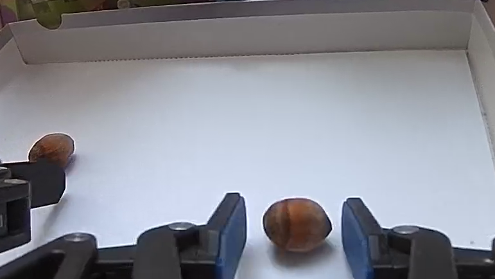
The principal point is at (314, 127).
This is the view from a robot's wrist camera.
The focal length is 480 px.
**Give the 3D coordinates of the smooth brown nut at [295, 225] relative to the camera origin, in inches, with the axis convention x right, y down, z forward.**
(-0.1, 1.8, 6.2)

